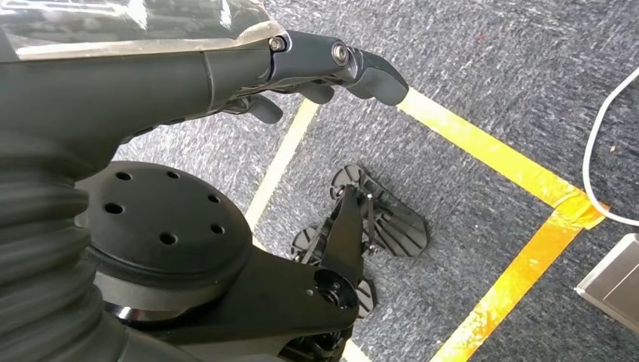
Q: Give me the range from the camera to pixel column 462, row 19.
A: about 571 mm
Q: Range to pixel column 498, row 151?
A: about 545 mm
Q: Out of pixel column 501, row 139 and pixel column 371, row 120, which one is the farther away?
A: pixel column 371, row 120
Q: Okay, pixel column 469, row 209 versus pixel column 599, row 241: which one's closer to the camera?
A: pixel column 599, row 241
